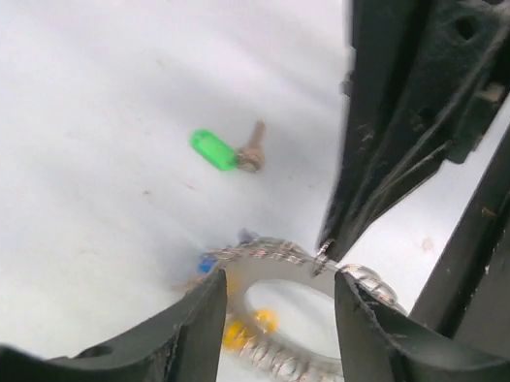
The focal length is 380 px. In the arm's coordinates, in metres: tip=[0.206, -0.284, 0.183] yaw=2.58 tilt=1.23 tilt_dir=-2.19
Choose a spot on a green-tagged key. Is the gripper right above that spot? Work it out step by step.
Green-tagged key: at (207, 144)
Where the gripper would land: (252, 324)
Gap right in the image ≈ -0.042 m
Gap up in the image ≈ 0.159 m
Image right, in the arm's axes = (cos(yaw), sin(yaw)) = (cos(2.58), sin(2.58)) = (-0.846, 0.533)
Image up, in the arm's axes = (-sin(yaw), cos(yaw)) = (-0.533, -0.846)
Move = gap right × image right + gap up × image up = -0.042 × (-0.846, 0.533) + 0.159 × (-0.533, -0.846) = (-0.049, -0.157) m
Goal = tip + move = (0.206, -0.284) + (-0.049, -0.157) = (0.157, -0.441) m
Distance to move = √((-0.049)² + (-0.157)²) = 0.164 m
Lined up (within 0.02 m)? 0.164 ≥ 0.02, so no
